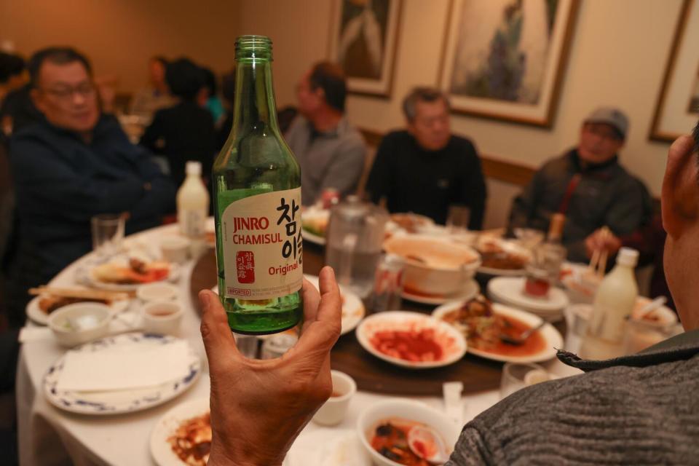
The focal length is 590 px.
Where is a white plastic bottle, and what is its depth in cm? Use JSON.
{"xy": [611, 309], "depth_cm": 117.1}
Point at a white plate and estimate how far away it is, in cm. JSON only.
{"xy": [119, 396], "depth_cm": 93.8}
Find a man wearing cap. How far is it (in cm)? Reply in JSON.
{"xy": [586, 187], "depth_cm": 227.8}
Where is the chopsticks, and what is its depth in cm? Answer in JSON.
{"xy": [79, 293], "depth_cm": 118.1}
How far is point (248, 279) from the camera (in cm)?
70.0
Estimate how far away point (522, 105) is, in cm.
267.5
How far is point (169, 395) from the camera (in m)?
0.940
